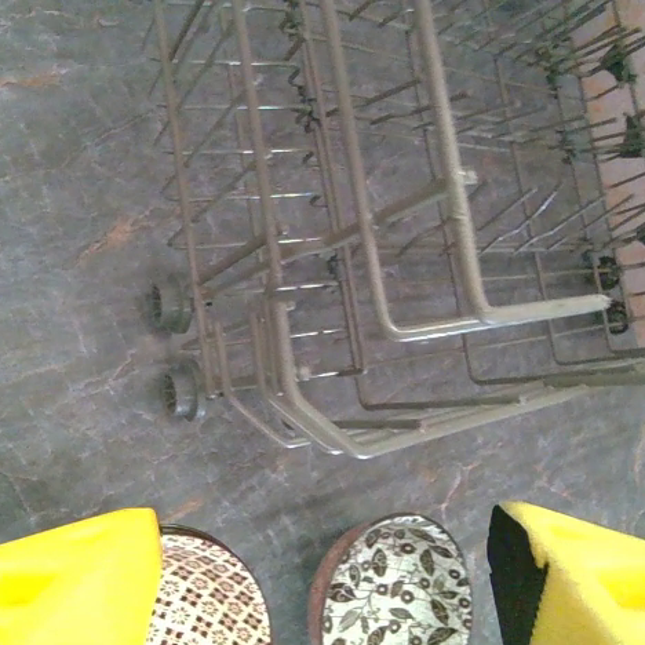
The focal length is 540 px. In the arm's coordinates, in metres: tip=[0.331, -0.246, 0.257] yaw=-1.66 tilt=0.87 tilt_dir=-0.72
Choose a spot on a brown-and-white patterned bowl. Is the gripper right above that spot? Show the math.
Brown-and-white patterned bowl: at (210, 616)
Going straight down, the gripper lands at: (74, 479)
Error right in the picture ≈ 0.063 m
Error up in the picture ≈ -0.070 m
Picture right, in the arm's axes = (cos(yaw), sin(yaw)) = (cos(-1.66), sin(-1.66)) = (-0.089, -0.996)
Picture up, in the arm's axes = (-sin(yaw), cos(yaw)) = (0.996, -0.089)
Move = error right · picture right + error up · picture up = 0.063 · (-0.089, -0.996) + (-0.070) · (0.996, -0.089) = (-0.075, -0.057) m
New position = tip + move = (0.331, -0.246) + (-0.075, -0.057) = (0.256, -0.303) m
Length of the move = √((-0.075)² + (-0.057)²) = 0.094 m
Lined up (within 0.02 m)? 0.094 ≥ 0.02, so no
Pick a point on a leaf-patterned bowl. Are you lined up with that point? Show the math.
Leaf-patterned bowl: at (392, 593)
Going straight down, the gripper lands at: (74, 479)
Error right in the picture ≈ 0.207 m
Error up in the picture ≈ -0.084 m
Picture right, in the arm's axes = (cos(yaw), sin(yaw)) = (cos(-1.66), sin(-1.66)) = (-0.089, -0.996)
Picture up, in the arm's axes = (-sin(yaw), cos(yaw)) = (0.996, -0.089)
Move = error right · picture right + error up · picture up = 0.207 · (-0.089, -0.996) + (-0.084) · (0.996, -0.089) = (-0.102, -0.199) m
New position = tip + move = (0.331, -0.246) + (-0.102, -0.199) = (0.229, -0.445) m
Length of the move = √((-0.102)² + (-0.199)²) = 0.224 m
Lined up (within 0.02 m)? 0.224 ≥ 0.02, so no
